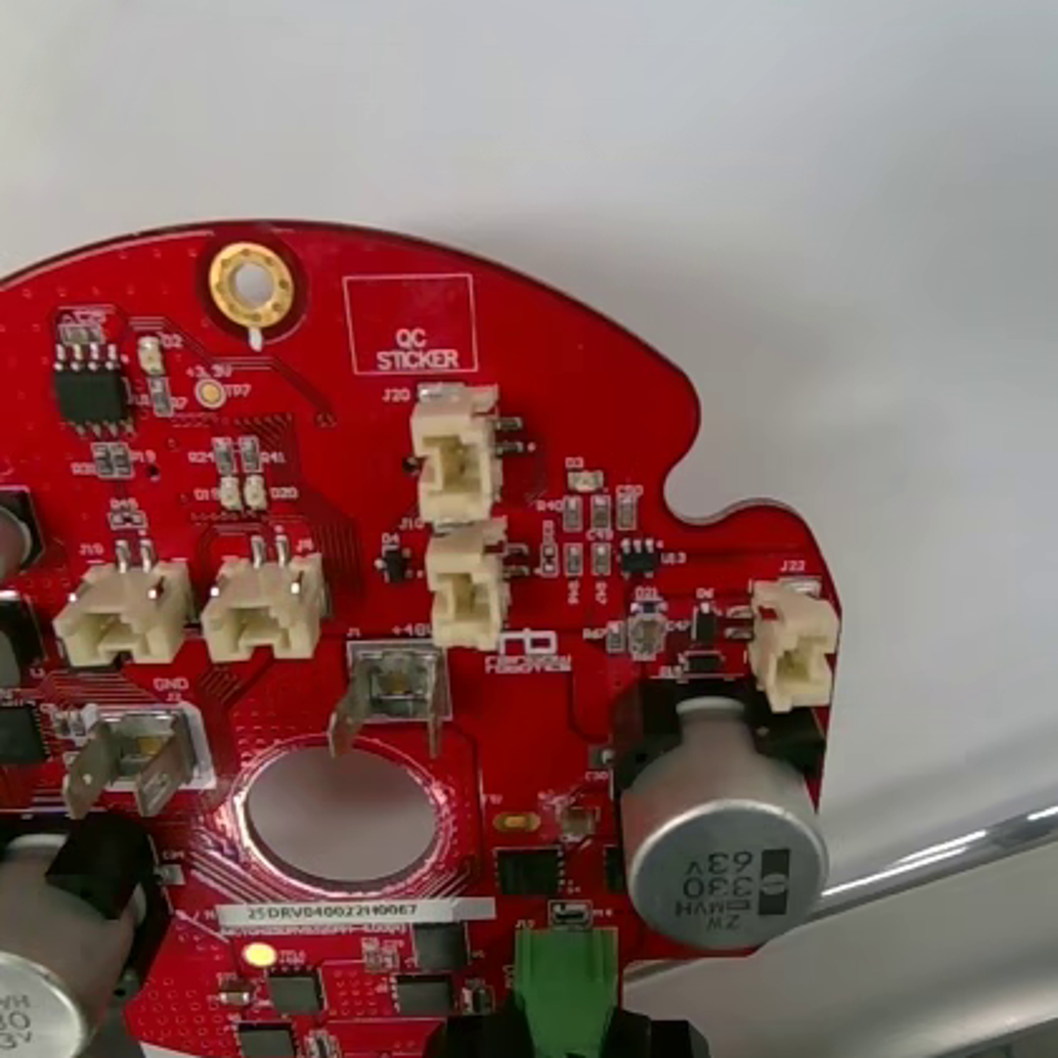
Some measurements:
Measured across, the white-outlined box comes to 1.1 cm.
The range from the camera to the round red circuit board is 9.8 cm.
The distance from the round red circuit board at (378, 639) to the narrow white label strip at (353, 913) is 3.5 cm.
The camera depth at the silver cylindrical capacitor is 9.0 cm.
